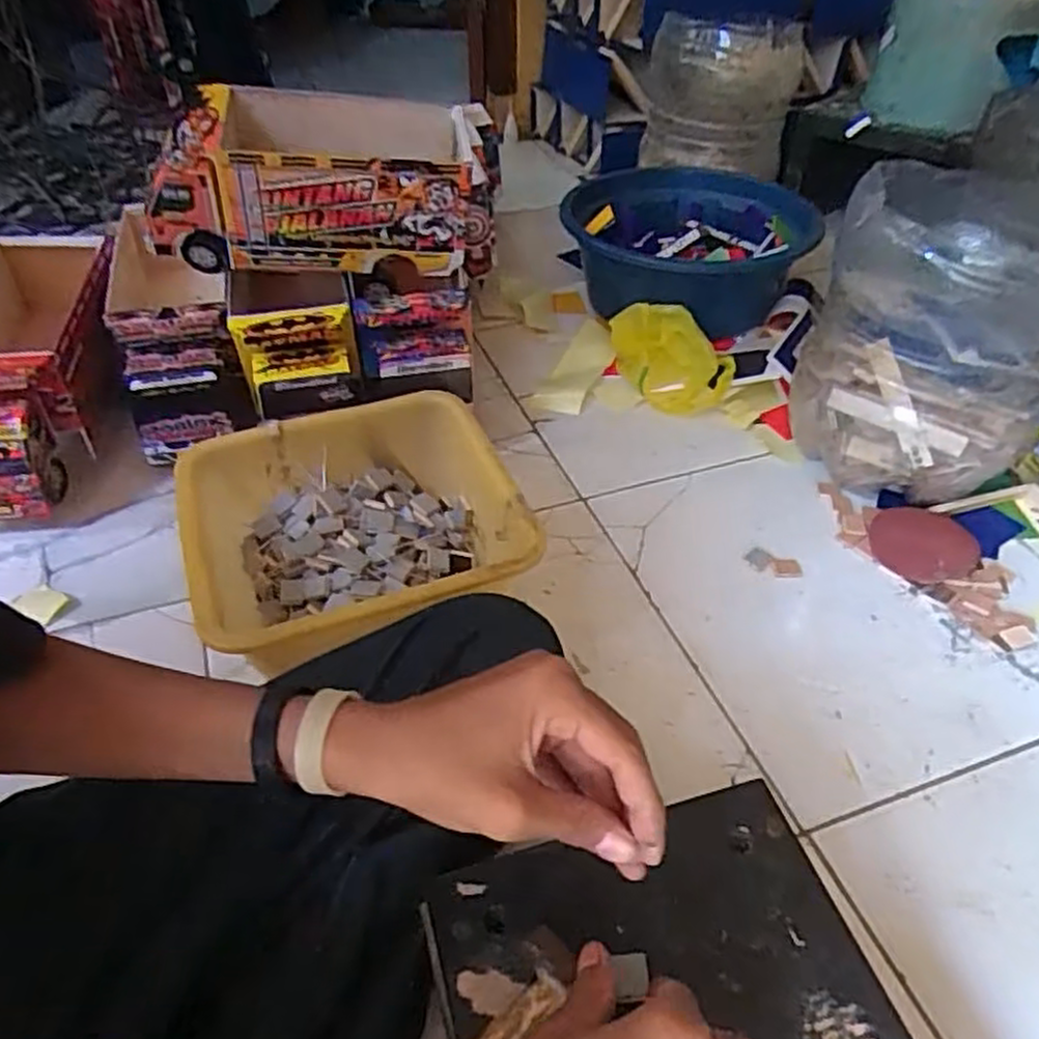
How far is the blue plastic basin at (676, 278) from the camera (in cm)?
114.9
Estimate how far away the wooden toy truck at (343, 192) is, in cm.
84.4
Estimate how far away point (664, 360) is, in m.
0.92
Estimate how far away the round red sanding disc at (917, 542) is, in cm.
76.7
